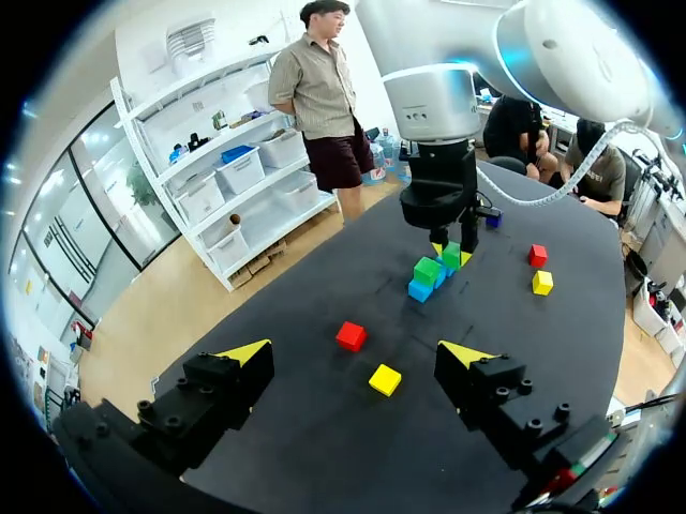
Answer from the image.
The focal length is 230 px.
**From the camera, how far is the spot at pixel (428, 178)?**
approx. 9.4 in

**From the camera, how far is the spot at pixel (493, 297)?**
approx. 12.7 in

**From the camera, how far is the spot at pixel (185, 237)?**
approx. 44.2 in

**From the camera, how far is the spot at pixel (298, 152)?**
approx. 56.7 in

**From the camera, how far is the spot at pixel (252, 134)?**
approx. 57.6 in

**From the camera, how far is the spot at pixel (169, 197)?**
approx. 48.7 in

